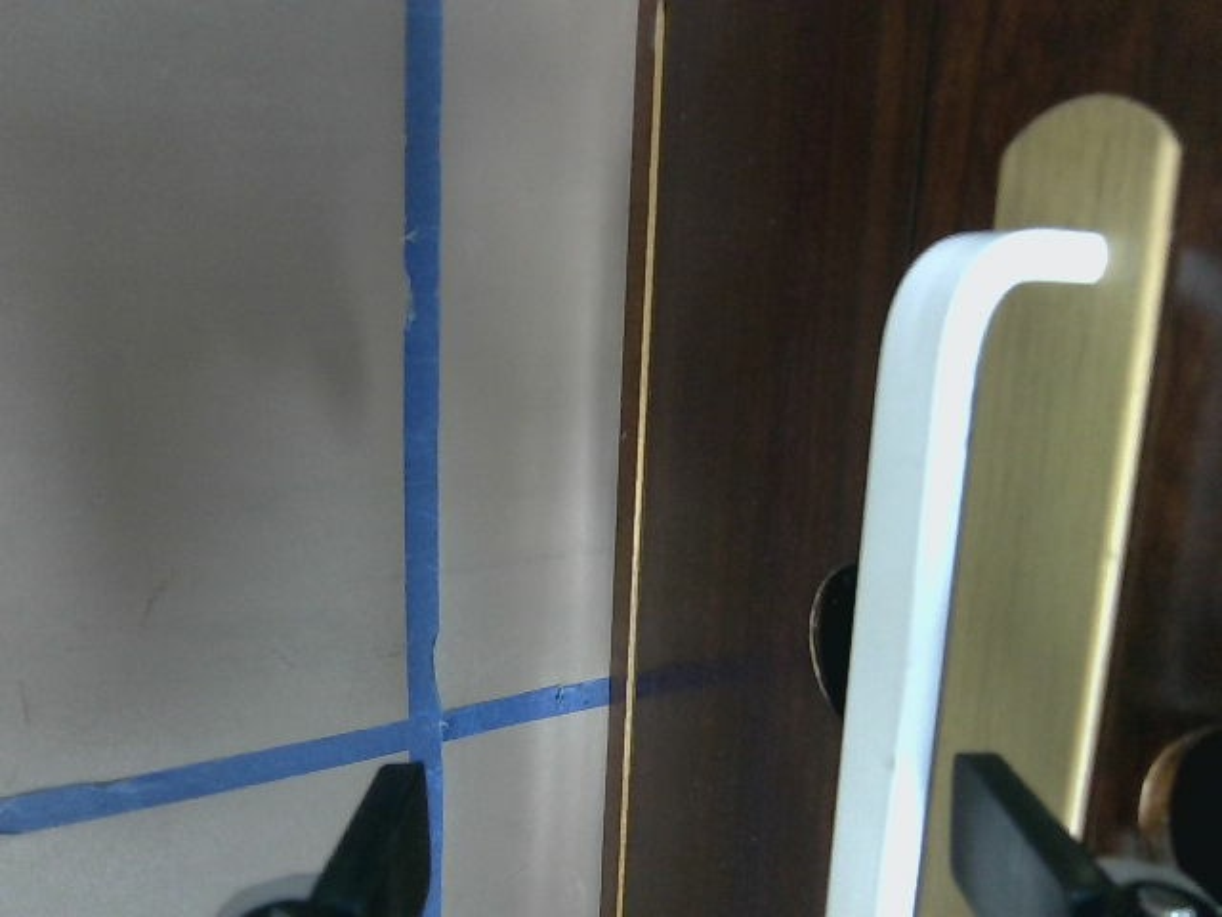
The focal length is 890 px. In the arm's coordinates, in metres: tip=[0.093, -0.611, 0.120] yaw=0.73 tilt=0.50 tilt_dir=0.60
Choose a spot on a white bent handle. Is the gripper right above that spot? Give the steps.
White bent handle: pixel (948, 297)
Spot straight below the gripper: (464, 592)
Offset right in the picture ≈ 0.023 m
Offset up in the picture ≈ 0.086 m
Picture right, in the arm's axes = (cos(yaw), sin(yaw)) = (cos(0.73), sin(0.73)) = (0.745, 0.667)
Picture up, in the arm's axes = (-sin(yaw), cos(yaw)) = (-0.667, 0.745)
Move = offset right × picture right + offset up × picture up = 0.023 × (0.745, 0.667) + 0.086 × (-0.667, 0.745) = (-0.040, 0.079) m
Goal = tip + move = (0.093, -0.611) + (-0.040, 0.079) = (0.053, -0.532) m
Distance to move = √((-0.040)² + 0.079²) = 0.089 m
Lined up (within 0.02 m)? 0.089 ≥ 0.02, so no
